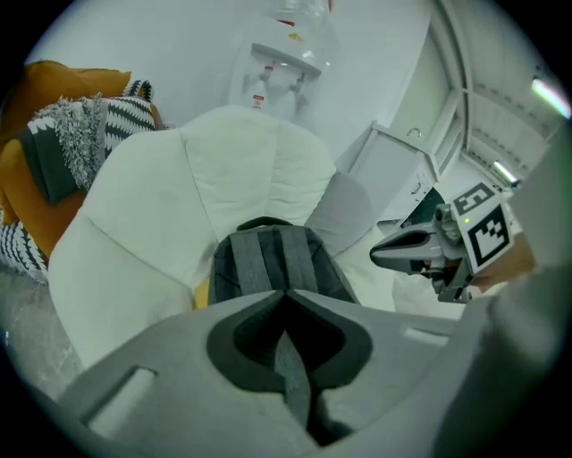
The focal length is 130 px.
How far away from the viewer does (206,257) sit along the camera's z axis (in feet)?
0.989

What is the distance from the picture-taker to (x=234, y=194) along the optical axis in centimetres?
31.5

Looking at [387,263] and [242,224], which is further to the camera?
[242,224]

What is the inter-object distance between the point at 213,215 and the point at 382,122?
140.8cm

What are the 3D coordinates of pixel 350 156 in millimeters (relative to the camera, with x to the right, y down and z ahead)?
(545, -591, 994)

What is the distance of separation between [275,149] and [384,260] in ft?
1.133

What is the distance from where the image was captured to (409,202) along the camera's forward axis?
1.029m

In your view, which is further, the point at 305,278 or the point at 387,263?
the point at 305,278

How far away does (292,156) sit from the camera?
0.350 m

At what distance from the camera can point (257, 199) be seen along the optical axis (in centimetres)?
35.7

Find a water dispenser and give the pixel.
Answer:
[286, 50]

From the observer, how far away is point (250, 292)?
0.227 m

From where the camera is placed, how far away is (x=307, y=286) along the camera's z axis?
275 millimetres

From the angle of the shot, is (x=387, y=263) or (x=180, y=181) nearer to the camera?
(x=387, y=263)

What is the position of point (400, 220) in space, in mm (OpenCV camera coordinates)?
(1471, -76, 1418)

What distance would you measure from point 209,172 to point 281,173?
185mm

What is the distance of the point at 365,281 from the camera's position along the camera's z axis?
38.1 centimetres

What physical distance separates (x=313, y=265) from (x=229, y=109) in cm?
44.3
